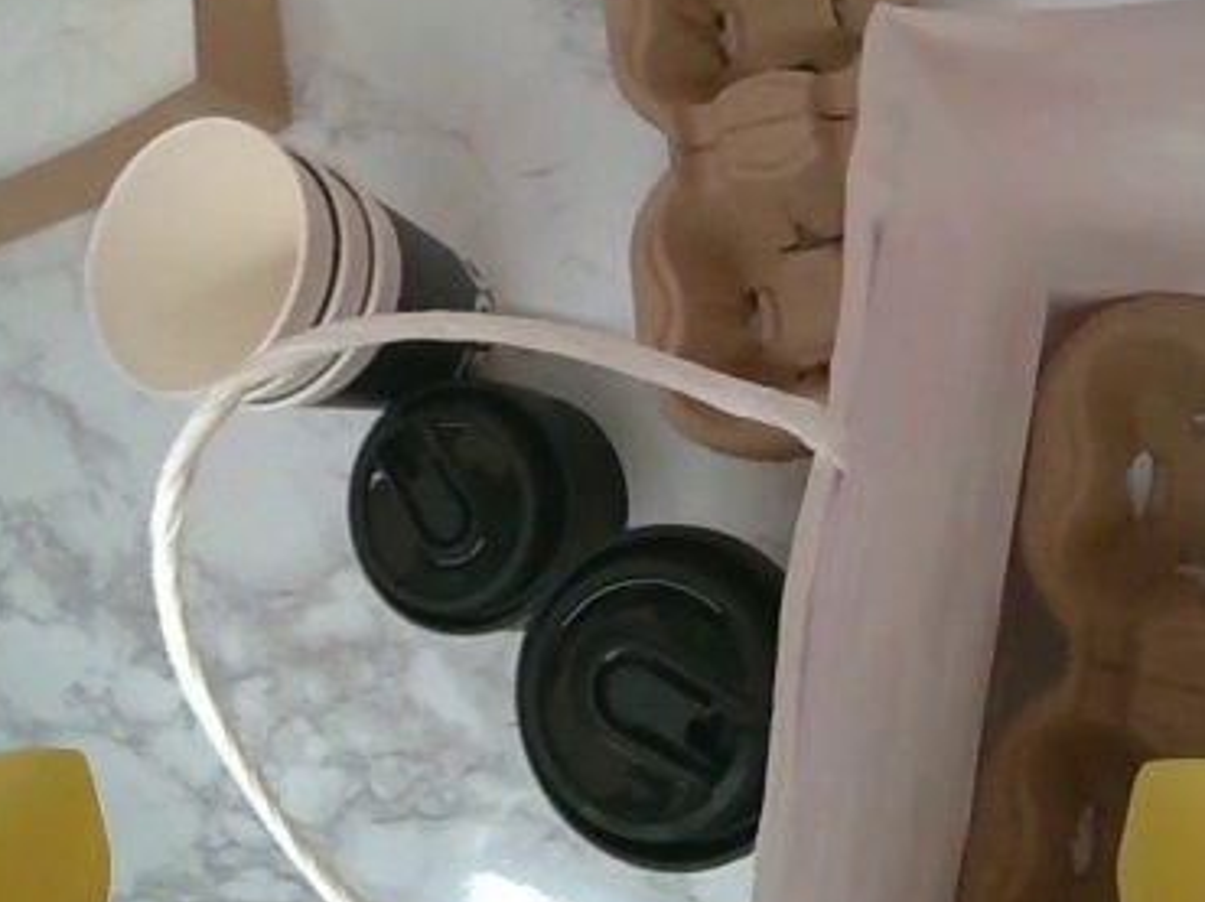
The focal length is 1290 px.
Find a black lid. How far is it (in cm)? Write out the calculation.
Pixel: (652, 652)
Edges: (628, 858), (661, 527)
Size in the image = √((661 - 628)² + (858 - 527)²) = 333 px
True size ≈ 8.5 cm
Depth = focal length × true size / size in the image = 1290 × 8.5 / 333 = 32.9 cm
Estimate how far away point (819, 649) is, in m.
0.186
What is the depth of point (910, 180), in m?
0.200
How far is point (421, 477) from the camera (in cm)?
43.6
